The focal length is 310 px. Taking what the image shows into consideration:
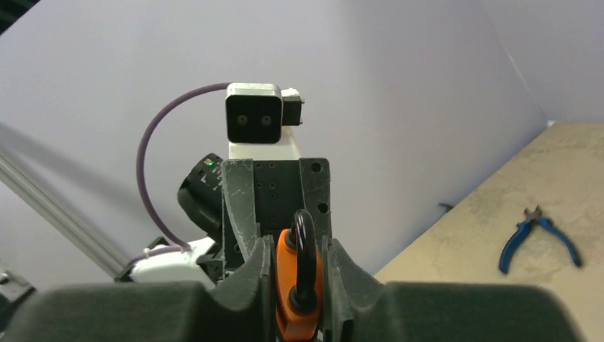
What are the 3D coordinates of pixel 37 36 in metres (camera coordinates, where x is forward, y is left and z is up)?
(0.635, 0.533, 0.271)

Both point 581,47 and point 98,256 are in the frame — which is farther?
point 98,256

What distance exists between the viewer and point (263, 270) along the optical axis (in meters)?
0.090

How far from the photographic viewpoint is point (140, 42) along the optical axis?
65.8 centimetres

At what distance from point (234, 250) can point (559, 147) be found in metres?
0.789

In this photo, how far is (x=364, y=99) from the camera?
73.6cm

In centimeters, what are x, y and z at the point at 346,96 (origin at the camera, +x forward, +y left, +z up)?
(72.9, -10.4, 17.4)

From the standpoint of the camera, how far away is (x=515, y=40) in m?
0.716

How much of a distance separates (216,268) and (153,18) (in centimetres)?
56.7

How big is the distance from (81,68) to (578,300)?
96.1 centimetres

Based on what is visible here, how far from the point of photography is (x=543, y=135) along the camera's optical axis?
75.5 cm

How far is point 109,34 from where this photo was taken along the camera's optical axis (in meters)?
0.649

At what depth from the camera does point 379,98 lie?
73.9 centimetres

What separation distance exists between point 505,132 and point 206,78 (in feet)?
2.451

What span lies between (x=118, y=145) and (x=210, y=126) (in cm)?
20.5

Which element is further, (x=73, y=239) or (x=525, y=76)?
(x=525, y=76)

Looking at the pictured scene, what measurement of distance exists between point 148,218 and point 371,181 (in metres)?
0.535

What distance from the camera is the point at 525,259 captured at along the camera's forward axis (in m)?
0.526

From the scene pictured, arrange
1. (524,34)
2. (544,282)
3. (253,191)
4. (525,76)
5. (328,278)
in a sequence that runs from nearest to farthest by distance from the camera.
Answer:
(328,278) → (253,191) → (544,282) → (524,34) → (525,76)

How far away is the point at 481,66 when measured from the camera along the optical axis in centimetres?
75.4

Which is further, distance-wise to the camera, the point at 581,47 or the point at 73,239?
the point at 73,239

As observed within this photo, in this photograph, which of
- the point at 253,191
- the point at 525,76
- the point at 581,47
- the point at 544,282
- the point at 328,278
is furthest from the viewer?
the point at 525,76

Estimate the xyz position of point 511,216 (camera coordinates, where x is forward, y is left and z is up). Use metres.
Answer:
(0.623, -0.426, -0.092)
